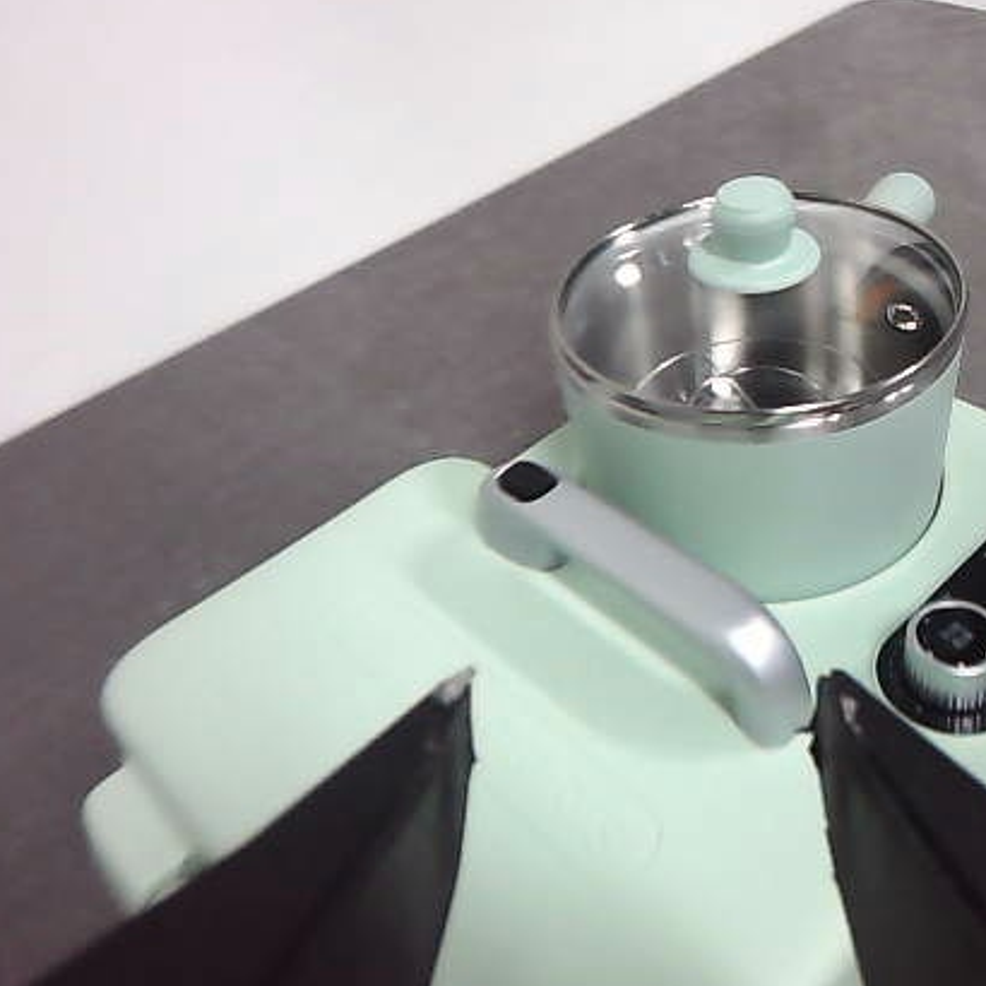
In the photo, does the knob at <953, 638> need to be moved right or left to come in line with the stationary gripper?

left

Will the fingertips go beyond the pot at <703, 436> if the gripper is pushed forward 500mm? Reply YES or NO.

YES

Could the fingertips reach the lid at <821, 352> by traveling at most 170mm in a straight line? Reply YES or NO.

NO

Right or left? Which way must the pot at <703, 436> be moved for it to appear horizontally centred in the photo?

left

In this photo, which way must the pot at <703, 436> travel vertically to reach the knob: up or down?

down

